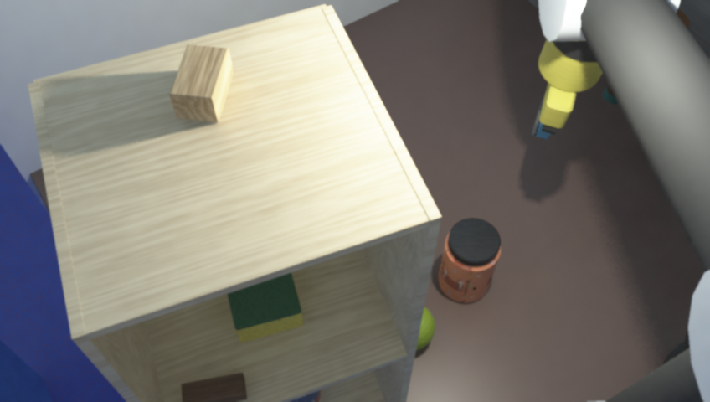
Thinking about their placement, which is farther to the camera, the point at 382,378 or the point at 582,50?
the point at 382,378

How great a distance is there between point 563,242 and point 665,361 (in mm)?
222

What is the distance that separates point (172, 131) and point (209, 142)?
31 mm

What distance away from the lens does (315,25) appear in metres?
0.60

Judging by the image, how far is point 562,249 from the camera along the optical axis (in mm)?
1091

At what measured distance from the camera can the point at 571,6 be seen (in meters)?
0.69

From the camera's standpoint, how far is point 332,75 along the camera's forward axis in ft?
1.88

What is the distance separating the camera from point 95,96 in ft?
1.85

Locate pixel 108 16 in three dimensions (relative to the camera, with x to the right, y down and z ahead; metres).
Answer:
(-0.358, -0.268, 1.037)

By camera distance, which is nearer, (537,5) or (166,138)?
(166,138)

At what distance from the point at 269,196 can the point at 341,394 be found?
0.52 metres

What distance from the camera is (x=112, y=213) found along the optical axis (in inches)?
19.83

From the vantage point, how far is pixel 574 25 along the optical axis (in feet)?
2.30

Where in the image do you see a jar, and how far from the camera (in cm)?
(469,260), 94.0 cm

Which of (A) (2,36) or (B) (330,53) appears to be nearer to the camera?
(B) (330,53)

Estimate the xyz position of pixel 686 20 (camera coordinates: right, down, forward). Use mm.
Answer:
(486, -264, 1046)

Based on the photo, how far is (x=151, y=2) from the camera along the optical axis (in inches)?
41.80

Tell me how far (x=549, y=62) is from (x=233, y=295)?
1.433 ft
